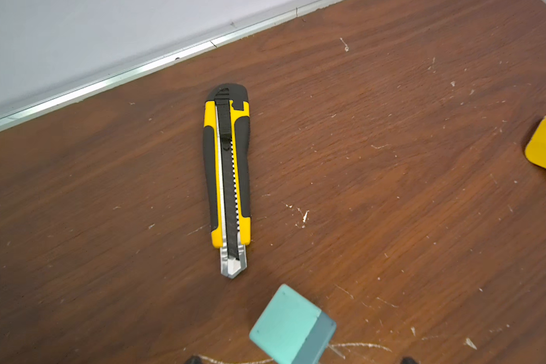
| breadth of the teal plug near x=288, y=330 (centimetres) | 4.5 |
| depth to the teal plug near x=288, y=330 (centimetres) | 16.8 |
